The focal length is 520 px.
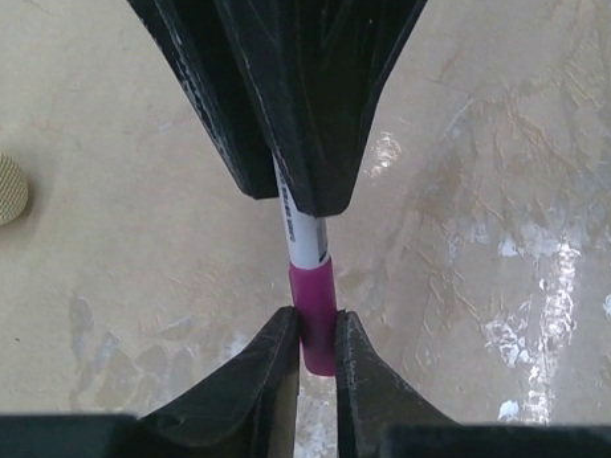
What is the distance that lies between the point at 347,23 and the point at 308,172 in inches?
1.12

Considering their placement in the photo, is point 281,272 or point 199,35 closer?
point 199,35

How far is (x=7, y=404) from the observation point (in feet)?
0.906

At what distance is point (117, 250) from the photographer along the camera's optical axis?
0.288 meters

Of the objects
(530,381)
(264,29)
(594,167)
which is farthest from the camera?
(594,167)

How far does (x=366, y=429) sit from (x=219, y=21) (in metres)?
0.072

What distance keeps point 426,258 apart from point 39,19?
289 mm

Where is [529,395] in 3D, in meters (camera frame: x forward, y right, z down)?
(0.229, 0.103, 0.077)

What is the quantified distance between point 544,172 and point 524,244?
0.130ft

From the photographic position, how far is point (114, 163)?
30.4cm

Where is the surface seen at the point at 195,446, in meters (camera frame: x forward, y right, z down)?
(0.044, -0.009, 0.018)

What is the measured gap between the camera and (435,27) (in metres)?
0.290

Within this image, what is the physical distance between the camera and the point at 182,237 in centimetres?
28.3

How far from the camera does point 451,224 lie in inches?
10.14

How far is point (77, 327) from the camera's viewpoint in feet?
0.920

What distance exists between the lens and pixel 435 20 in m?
0.291

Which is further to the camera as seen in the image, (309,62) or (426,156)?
(426,156)

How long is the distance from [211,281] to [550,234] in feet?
0.570

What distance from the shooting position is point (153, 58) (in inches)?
12.57

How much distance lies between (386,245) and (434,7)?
14.4 centimetres

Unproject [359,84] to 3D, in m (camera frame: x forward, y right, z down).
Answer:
(0.103, 0.011, -0.029)

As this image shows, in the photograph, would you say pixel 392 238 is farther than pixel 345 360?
Yes

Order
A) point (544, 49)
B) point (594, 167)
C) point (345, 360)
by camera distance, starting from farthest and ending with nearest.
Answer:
point (544, 49)
point (594, 167)
point (345, 360)
